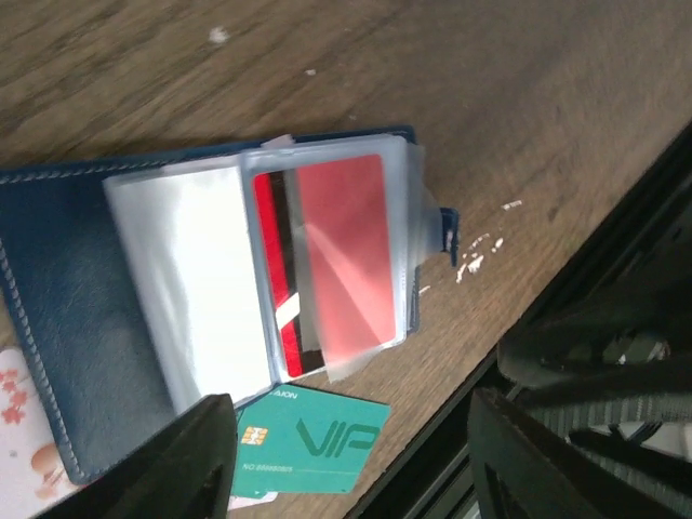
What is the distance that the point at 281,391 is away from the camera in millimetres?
190

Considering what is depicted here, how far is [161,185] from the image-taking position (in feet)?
0.43

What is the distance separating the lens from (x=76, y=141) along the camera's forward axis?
127 millimetres

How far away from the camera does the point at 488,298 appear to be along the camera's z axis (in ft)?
0.84

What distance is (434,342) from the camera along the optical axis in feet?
0.79

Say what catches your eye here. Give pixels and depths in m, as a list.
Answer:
- card holder [65, 270]: 0.130 m
- red card [341, 249]: 0.171 m
- wooden table [519, 87]: 0.221 m

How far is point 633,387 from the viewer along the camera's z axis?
10.4 centimetres

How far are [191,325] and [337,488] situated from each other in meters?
0.14

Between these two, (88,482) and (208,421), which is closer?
(208,421)

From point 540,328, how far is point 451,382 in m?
0.13

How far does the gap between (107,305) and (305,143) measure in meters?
0.09

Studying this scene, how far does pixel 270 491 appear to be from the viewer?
20.3 centimetres

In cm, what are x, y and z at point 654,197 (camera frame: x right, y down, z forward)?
(24.3, -5.3, 33.5)

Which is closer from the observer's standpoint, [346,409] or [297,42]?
[297,42]

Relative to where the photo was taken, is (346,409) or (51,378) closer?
(51,378)

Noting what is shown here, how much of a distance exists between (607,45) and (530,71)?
0.234 ft

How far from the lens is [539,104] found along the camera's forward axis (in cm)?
23.3

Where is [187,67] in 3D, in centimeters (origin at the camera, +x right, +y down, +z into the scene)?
(-5.3, -6.4, 13.8)
